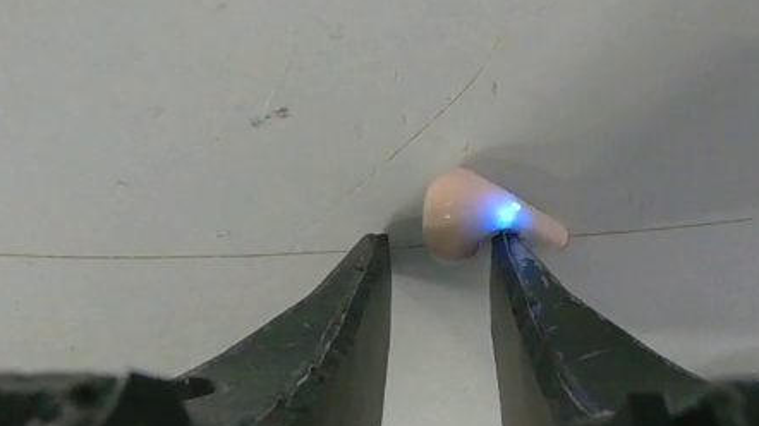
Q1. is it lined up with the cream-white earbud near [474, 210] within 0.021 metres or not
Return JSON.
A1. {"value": true}

